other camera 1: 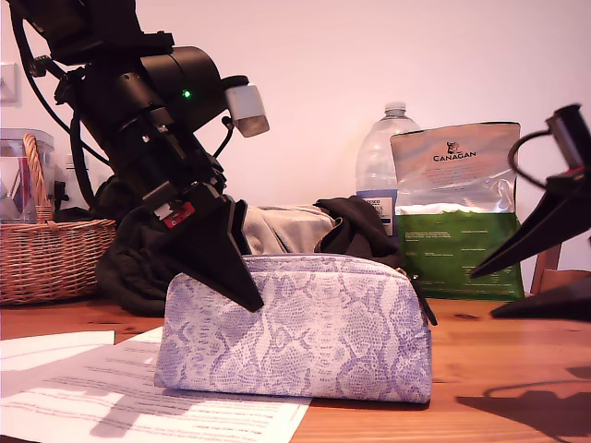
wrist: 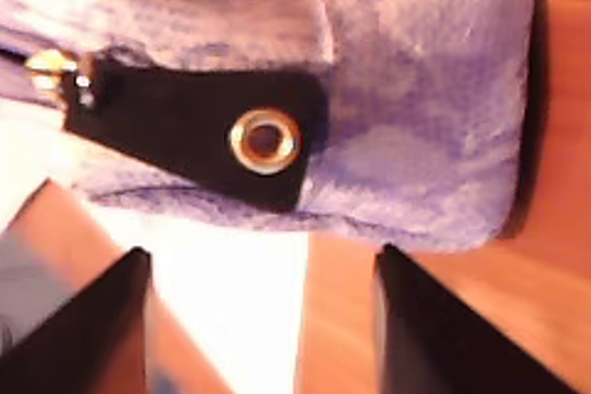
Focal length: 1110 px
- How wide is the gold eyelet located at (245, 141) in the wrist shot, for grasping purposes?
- Around 0.010 m.
